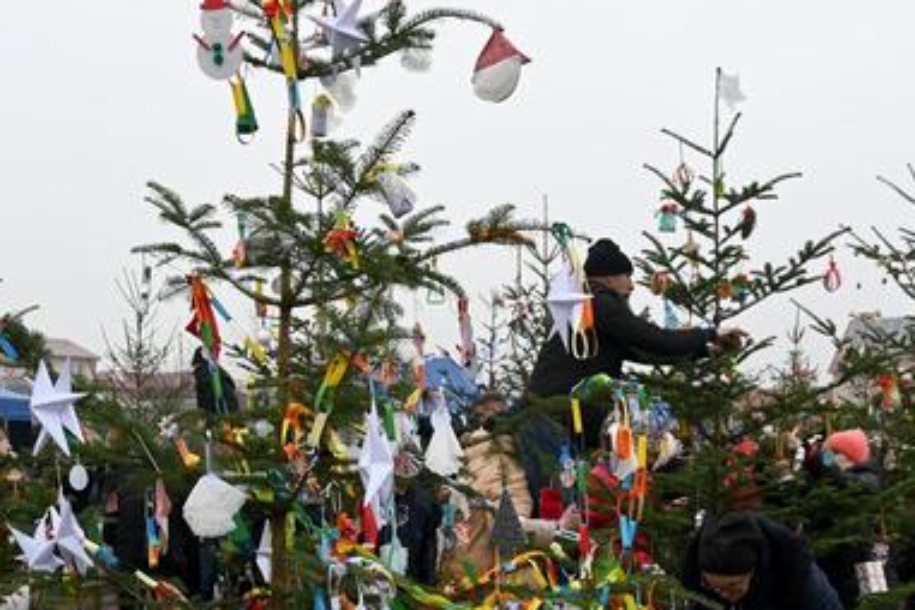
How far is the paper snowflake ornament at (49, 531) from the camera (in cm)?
328.5
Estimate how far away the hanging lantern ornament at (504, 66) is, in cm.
352.1
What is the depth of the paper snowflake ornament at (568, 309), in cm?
397.5
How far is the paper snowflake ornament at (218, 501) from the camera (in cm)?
314.5
